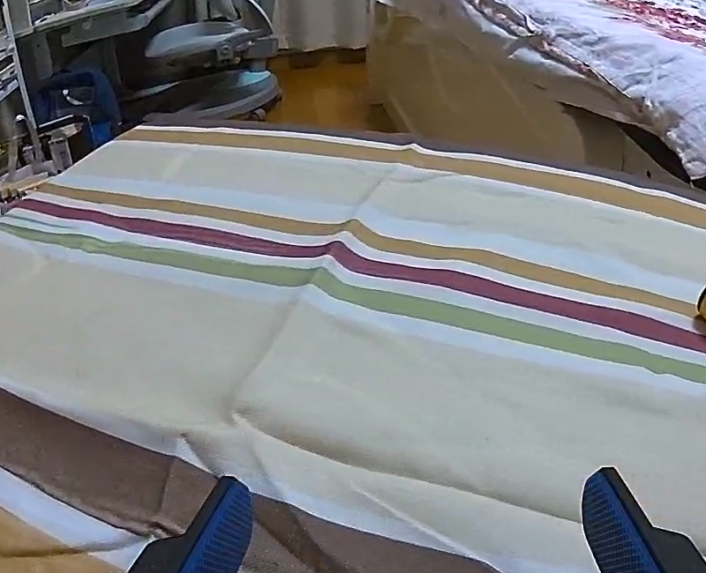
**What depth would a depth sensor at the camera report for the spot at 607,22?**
63.5 centimeters

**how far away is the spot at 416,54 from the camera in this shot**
148.9 centimeters

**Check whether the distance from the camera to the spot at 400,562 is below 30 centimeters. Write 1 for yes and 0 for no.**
1

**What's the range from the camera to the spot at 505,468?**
15.2 centimeters

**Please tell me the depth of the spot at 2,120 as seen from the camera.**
141.6 centimeters

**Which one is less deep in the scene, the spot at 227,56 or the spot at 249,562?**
the spot at 249,562

